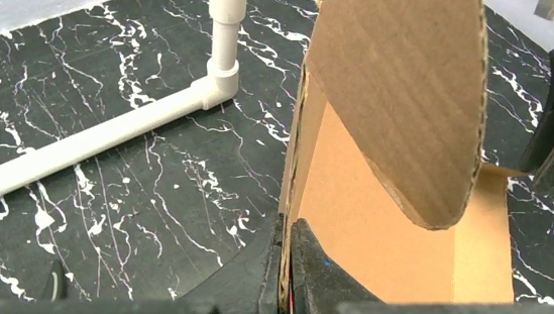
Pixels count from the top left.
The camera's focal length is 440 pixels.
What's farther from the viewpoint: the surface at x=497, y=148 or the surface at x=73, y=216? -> The surface at x=497, y=148
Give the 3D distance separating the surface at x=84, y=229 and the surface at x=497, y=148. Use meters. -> About 0.464 meters
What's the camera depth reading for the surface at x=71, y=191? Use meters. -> About 0.422 meters
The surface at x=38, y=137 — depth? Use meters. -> About 0.451 meters
